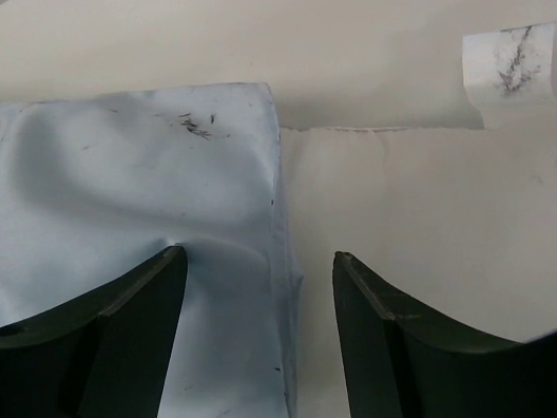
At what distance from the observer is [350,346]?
0.372 ft

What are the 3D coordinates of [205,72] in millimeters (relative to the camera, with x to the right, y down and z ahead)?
(-62, -116, 351)

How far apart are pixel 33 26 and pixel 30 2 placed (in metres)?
0.023

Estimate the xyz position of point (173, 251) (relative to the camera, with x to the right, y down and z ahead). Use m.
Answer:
(-0.035, 0.014, 0.139)

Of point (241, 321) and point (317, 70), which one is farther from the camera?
point (317, 70)

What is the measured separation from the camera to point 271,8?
34.5cm

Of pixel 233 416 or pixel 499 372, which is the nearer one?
pixel 499 372

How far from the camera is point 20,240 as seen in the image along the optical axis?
16.4 centimetres

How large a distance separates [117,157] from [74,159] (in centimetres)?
2.1

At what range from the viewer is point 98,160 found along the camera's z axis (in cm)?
18.1

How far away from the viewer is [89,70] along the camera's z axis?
366 mm

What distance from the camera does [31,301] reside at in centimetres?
15.6

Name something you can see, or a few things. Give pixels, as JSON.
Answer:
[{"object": "hem", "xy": [275, 166]}]

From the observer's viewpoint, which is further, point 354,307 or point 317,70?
point 317,70

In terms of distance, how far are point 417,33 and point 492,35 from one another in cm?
9.2

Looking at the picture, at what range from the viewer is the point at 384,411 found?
79 mm

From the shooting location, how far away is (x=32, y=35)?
0.376 m

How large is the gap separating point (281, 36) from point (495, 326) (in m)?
0.272
